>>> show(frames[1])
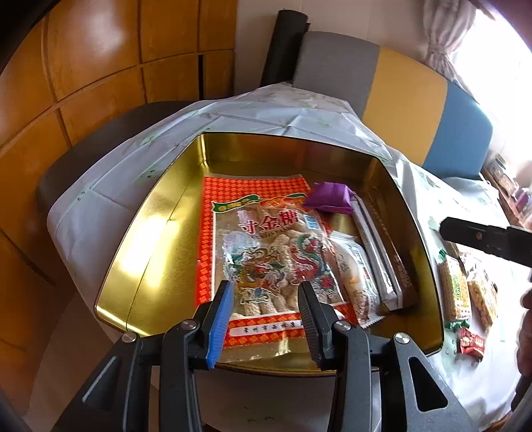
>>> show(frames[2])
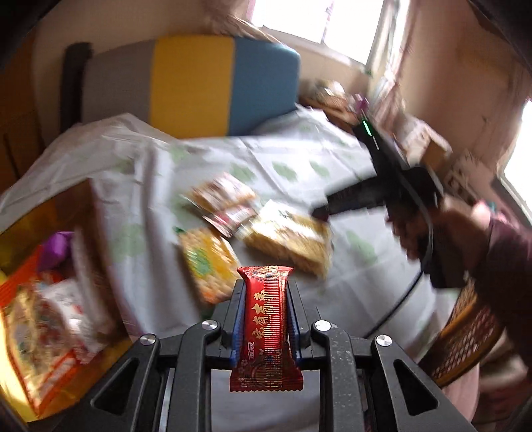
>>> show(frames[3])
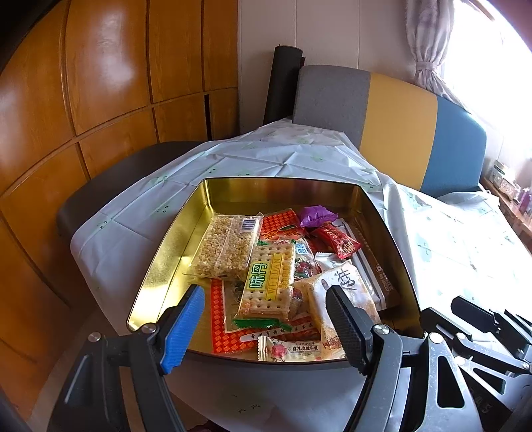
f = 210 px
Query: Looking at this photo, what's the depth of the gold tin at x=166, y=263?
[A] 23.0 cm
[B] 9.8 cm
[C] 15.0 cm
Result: A
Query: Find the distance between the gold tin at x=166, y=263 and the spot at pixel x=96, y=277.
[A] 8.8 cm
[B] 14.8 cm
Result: B
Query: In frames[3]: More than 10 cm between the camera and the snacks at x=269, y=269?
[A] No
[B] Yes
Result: B
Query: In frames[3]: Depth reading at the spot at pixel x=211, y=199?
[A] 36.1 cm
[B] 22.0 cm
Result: A
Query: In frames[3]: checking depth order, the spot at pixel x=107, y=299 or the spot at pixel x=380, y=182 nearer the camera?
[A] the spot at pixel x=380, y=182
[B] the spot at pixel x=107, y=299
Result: B
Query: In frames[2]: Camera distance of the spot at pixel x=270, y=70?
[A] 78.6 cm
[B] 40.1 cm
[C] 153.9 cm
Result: A
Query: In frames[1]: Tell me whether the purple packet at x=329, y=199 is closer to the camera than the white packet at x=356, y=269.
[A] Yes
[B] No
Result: B
